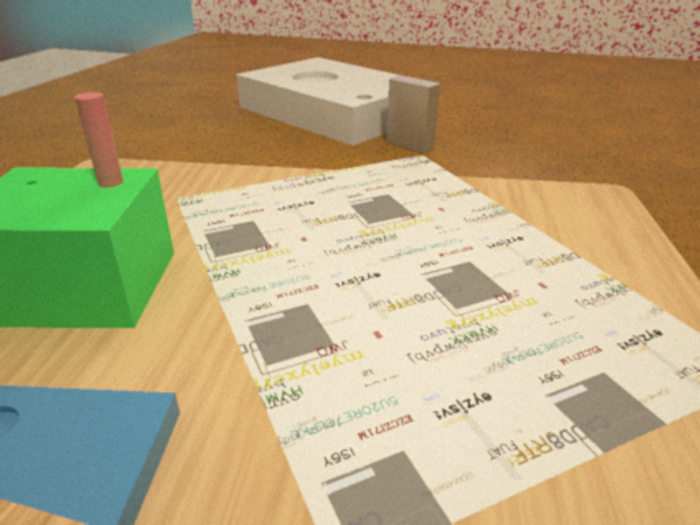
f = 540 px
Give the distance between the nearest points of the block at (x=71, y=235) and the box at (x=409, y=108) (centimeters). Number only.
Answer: 24
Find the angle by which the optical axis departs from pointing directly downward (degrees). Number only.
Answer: 58
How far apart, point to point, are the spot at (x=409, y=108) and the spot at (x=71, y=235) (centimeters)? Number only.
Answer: 31
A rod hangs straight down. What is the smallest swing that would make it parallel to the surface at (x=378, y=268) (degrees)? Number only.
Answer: 90
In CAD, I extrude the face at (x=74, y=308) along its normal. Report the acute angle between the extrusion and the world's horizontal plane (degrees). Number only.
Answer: 0
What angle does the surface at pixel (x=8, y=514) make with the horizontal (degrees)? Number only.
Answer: 0
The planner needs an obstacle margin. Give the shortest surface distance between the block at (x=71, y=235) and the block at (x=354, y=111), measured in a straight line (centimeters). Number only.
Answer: 22
